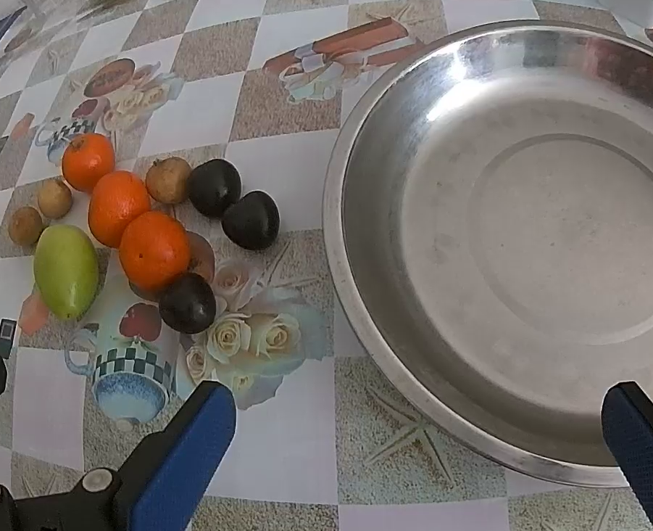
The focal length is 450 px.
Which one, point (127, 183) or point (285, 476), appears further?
point (127, 183)

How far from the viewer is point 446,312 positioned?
7.12 inches

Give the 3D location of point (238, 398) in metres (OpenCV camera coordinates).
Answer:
(-0.040, 0.057, 0.186)

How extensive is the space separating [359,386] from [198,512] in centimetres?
9.3

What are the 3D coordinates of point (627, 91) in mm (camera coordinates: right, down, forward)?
(167, -102, 197)

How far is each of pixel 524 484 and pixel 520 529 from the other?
0.019m

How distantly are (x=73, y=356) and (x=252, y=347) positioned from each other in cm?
10.9

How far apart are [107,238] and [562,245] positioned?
0.223 metres

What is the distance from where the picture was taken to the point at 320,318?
7.60 inches

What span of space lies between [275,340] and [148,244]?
0.240 ft

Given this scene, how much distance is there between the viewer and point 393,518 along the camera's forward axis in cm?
15.2

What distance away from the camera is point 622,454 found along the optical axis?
0.080 meters

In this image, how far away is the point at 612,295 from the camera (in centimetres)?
16.7

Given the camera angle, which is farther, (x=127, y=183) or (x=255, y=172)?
(x=255, y=172)

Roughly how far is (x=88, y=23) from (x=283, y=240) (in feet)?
1.202

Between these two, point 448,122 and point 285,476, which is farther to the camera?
point 448,122

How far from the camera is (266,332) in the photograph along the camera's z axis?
196 millimetres

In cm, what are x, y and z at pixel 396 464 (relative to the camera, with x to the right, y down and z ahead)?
(2.5, 7.8, 16.1)

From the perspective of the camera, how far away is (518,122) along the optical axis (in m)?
0.212

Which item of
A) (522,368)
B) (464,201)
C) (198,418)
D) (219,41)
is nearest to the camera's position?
(198,418)

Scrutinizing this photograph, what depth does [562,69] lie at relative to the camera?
20.8 cm

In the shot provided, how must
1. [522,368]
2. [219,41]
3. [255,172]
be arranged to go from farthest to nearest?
1. [219,41]
2. [255,172]
3. [522,368]

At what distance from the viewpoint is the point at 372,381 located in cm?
17.7
